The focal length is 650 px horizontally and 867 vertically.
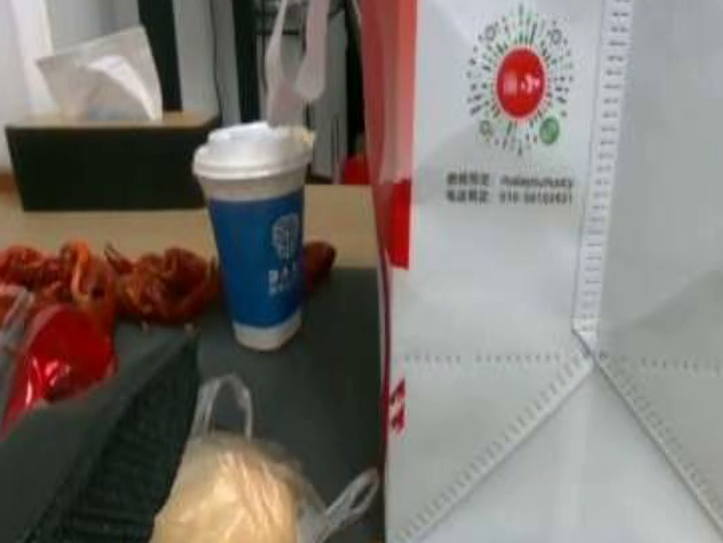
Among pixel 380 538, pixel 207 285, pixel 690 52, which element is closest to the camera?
pixel 690 52

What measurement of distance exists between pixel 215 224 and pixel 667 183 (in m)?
0.340

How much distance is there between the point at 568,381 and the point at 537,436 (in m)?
0.026

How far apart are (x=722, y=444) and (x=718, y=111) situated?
121mm

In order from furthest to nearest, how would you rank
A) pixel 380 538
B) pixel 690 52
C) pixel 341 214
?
pixel 341 214 → pixel 380 538 → pixel 690 52

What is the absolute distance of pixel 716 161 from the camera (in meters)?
0.265

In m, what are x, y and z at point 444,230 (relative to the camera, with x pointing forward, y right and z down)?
(0.286, 0.037, -0.013)

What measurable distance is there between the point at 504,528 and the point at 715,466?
106mm

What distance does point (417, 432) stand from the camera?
1.023 feet

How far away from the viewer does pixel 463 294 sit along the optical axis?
29.4cm

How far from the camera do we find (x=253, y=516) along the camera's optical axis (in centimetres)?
31.0

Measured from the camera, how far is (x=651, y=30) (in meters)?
0.261

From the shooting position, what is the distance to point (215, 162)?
1.611 ft

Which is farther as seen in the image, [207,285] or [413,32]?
[207,285]

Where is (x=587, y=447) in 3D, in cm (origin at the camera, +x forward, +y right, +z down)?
(31.0, 11.2, 6.6)

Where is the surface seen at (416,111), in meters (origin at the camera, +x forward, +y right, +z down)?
(0.274, 0.023, -0.050)

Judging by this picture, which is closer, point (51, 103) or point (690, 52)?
point (690, 52)

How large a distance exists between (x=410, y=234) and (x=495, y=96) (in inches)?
2.24

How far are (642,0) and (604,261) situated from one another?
84mm

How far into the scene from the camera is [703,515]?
1.012ft

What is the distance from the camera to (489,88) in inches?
10.65

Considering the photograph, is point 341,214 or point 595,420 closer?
point 595,420

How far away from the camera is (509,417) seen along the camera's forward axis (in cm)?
30.8
